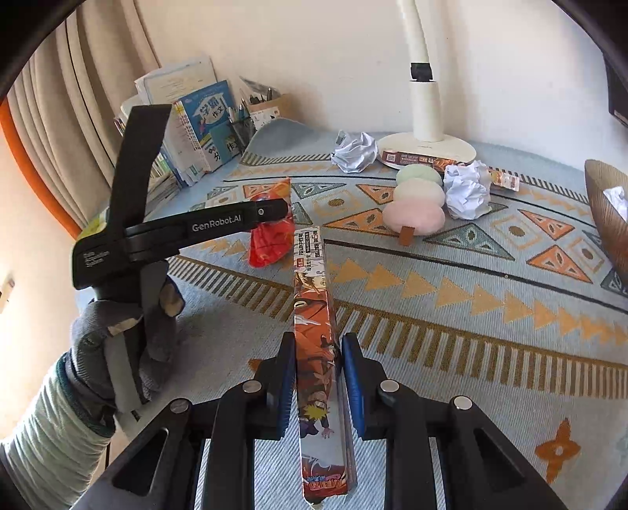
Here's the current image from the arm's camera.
- Distance from camera to the spot at (177, 101): does it exceed 20 centimeters?
- yep
- Estimate the real-world distance between the spot at (513, 315) and the spot at (262, 162). Round it.
- 47 centimeters
- Am I right that the spot at (371, 386) is closer to the camera than the spot at (513, 315), or not?
- yep
- Find the distance between the spot at (207, 166) and the camera. Round it.
- 50 centimeters
- Estimate depth: the spot at (282, 105). Round it.
- 38 centimeters
- Can you tell how far the spot at (501, 327) is from the camera? Round it.
- 13 centimeters
